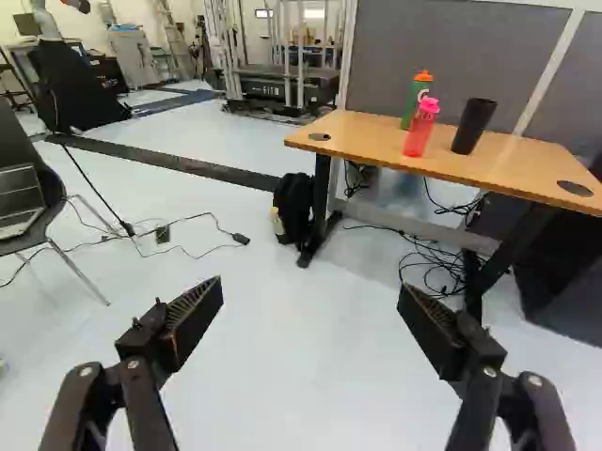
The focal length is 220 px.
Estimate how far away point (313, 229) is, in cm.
137.4
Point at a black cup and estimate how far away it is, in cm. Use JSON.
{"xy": [480, 110], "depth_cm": 71.0}
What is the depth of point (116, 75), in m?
4.31
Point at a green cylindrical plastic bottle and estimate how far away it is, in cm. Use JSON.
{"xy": [420, 85], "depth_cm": 88.6}
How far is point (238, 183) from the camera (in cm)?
201.5
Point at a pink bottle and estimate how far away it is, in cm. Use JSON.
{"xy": [423, 122], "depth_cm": 70.3}
